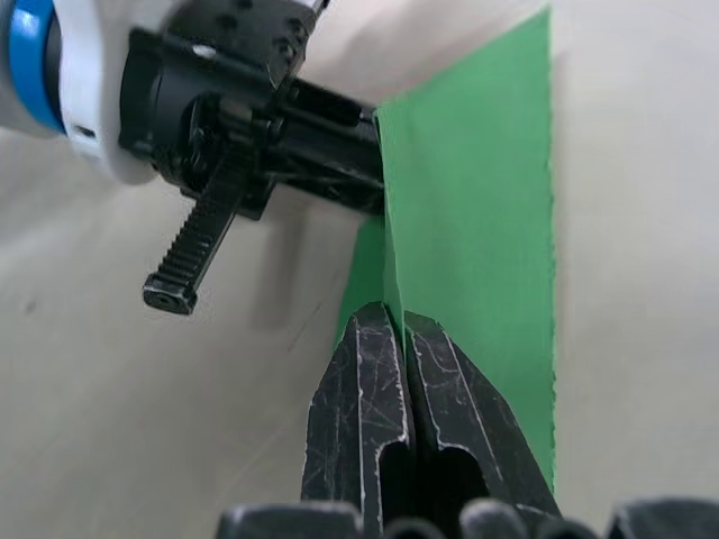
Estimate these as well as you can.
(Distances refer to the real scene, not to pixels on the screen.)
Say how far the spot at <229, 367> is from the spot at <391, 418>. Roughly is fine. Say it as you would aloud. eleven centimetres
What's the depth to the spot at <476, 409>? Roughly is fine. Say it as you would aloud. six centimetres
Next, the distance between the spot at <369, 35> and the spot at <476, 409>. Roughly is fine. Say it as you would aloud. nineteen centimetres
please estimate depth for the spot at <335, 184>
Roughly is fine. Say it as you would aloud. thirteen centimetres
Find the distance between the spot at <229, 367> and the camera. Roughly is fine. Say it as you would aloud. sixteen centimetres
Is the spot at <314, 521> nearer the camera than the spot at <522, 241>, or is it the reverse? the spot at <314, 521>
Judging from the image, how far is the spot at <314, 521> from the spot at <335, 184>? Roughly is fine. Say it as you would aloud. ten centimetres
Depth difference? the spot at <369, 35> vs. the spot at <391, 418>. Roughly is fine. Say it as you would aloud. fourteen centimetres
